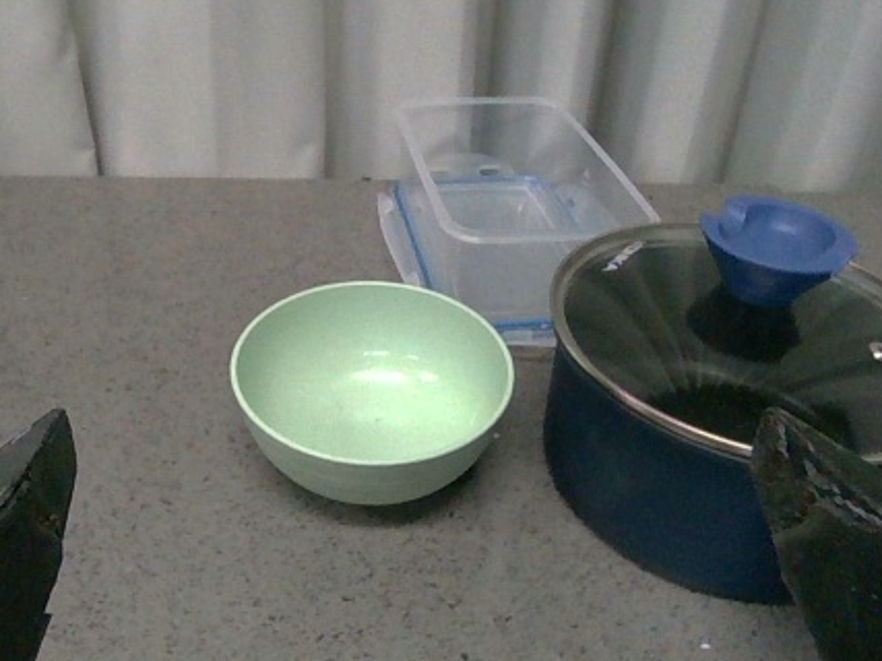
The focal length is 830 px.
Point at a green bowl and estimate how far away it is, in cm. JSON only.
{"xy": [374, 389], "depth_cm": 45.5}
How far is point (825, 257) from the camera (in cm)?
32.9
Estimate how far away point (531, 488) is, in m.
0.409
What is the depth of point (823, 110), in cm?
68.0
